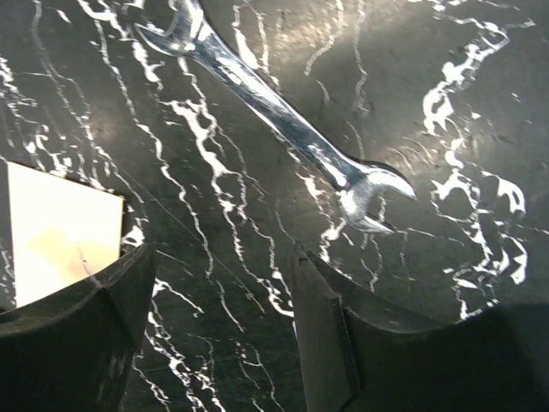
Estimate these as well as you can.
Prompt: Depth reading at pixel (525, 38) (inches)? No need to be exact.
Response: ~9 in

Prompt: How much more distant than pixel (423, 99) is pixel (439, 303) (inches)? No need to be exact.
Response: ~2 in

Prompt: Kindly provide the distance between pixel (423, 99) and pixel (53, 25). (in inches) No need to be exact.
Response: ~10 in

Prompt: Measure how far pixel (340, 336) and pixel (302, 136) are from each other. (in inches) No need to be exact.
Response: ~8 in

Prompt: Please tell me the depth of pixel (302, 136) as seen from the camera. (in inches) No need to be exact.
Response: ~10 in

